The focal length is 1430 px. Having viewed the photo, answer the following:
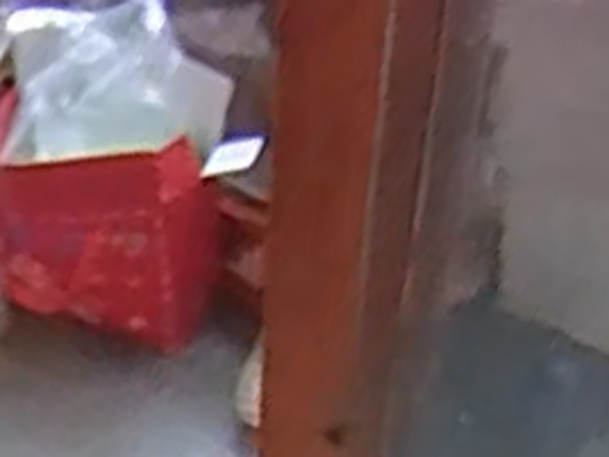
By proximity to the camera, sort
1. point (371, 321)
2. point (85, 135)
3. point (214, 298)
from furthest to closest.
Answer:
point (214, 298) > point (85, 135) > point (371, 321)

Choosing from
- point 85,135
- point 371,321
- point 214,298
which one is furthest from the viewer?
point 214,298

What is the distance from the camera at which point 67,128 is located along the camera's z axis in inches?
58.99

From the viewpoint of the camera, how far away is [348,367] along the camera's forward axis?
1.409 ft

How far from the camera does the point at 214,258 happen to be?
1.690m

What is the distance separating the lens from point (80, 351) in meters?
1.599

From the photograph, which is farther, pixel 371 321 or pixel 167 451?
pixel 167 451

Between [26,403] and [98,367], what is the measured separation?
0.302 ft

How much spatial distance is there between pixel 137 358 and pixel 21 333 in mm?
135

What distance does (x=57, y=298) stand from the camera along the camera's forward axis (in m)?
1.604

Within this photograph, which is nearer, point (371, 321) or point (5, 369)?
point (371, 321)

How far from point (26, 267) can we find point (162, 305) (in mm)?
162

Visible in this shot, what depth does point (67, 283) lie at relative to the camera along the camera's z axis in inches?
62.44

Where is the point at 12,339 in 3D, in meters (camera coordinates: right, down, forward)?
(-0.331, 0.126, 1.595)

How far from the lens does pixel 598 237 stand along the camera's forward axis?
1.506 meters

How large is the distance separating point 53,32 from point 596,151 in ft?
1.912

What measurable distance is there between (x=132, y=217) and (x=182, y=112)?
12.3 centimetres

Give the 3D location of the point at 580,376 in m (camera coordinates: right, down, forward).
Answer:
(0.300, 0.162, 1.582)

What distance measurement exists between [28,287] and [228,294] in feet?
0.821

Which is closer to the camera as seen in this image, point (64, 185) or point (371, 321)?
point (371, 321)

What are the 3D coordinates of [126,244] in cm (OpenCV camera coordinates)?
(-19.4, 1.7, 154.4)

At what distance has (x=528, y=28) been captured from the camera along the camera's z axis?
4.598 feet

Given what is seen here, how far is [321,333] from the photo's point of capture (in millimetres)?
428
